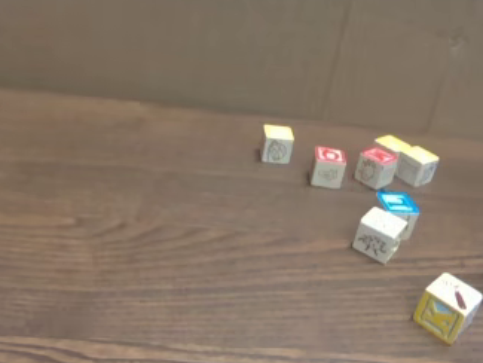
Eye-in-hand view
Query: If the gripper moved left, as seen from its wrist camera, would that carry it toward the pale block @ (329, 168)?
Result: no
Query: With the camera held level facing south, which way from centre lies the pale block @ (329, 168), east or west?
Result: west
